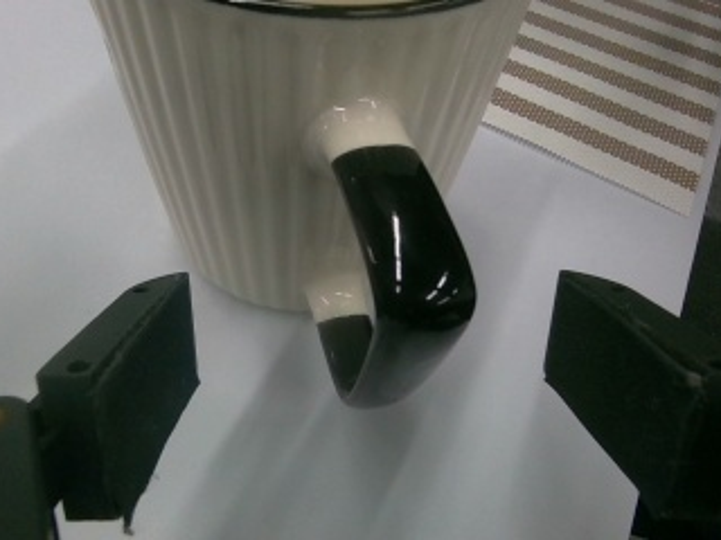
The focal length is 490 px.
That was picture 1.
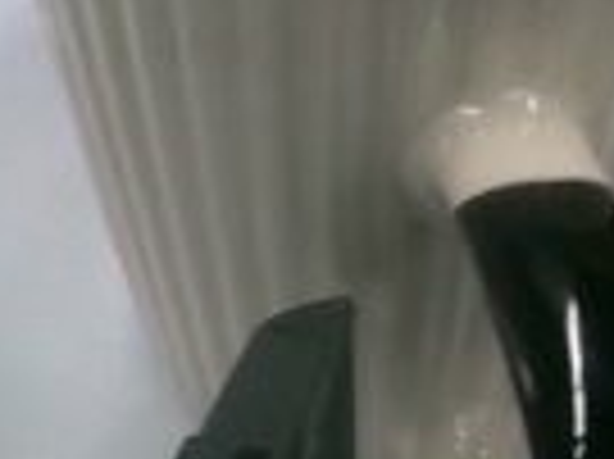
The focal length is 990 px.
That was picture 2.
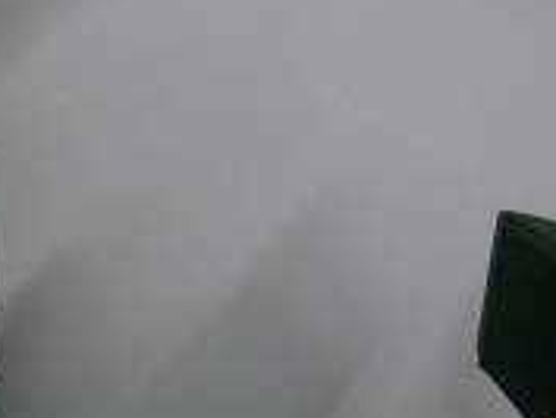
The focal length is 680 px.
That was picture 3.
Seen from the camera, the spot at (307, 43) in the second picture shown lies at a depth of 8 cm.
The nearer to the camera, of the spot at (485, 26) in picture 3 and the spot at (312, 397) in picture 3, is the spot at (312, 397) in picture 3.
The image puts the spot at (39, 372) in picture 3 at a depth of 11 cm.
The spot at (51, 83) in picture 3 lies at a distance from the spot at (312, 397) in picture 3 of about 8 cm.
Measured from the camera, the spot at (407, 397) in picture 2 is 11 cm away.
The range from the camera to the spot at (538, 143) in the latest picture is 16 cm.
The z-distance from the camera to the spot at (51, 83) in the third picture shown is 13 cm.
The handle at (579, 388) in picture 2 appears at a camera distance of 7 cm.
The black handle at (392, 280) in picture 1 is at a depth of 6 cm.
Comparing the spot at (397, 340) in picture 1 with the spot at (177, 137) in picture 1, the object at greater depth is the spot at (177, 137) in picture 1.
